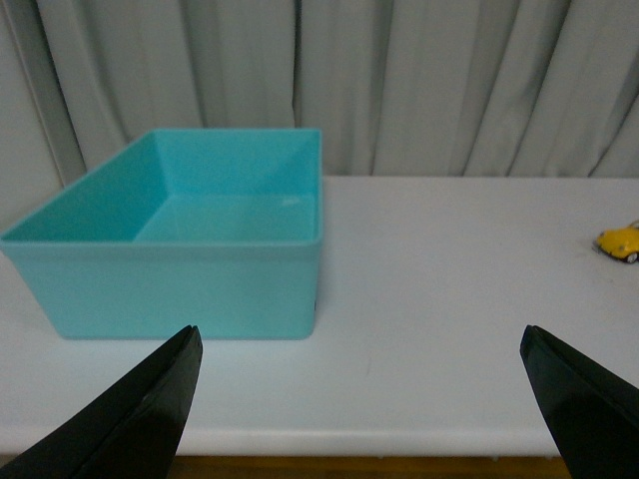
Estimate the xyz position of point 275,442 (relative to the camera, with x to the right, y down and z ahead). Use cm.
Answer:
(-3.1, 13.7, 27.5)

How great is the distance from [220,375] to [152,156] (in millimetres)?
370

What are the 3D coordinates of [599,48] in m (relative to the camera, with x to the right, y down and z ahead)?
(0.396, -0.278, 0.557)

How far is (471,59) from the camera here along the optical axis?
572 millimetres

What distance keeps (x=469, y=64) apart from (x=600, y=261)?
321mm

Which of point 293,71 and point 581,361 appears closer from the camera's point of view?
point 581,361

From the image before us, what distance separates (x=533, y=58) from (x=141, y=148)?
1.861ft

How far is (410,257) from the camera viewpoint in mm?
500

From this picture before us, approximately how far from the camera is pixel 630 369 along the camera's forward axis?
34.4 cm

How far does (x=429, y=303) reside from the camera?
413mm

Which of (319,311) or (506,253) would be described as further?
(506,253)

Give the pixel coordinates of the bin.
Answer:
(181, 280)

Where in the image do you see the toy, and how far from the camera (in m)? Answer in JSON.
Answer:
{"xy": [621, 242], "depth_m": 0.476}

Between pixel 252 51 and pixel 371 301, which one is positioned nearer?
pixel 371 301

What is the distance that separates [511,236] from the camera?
561 millimetres

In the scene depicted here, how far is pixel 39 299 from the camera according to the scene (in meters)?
0.321

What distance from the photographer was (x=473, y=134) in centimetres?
63.8

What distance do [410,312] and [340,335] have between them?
0.262 feet

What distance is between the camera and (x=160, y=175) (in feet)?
1.932
